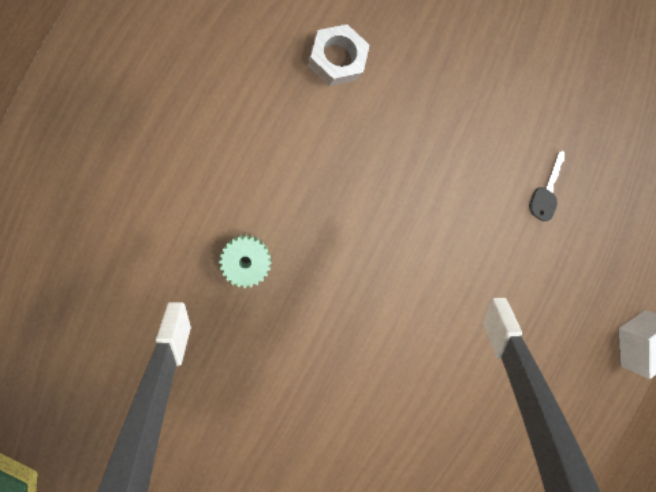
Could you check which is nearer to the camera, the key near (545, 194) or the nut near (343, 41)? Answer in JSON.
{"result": "nut"}

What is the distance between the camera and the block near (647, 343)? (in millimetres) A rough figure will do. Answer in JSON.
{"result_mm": 279}

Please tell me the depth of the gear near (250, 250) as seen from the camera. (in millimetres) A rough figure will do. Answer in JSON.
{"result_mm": 233}

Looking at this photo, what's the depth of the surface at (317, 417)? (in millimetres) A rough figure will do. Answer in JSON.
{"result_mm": 274}

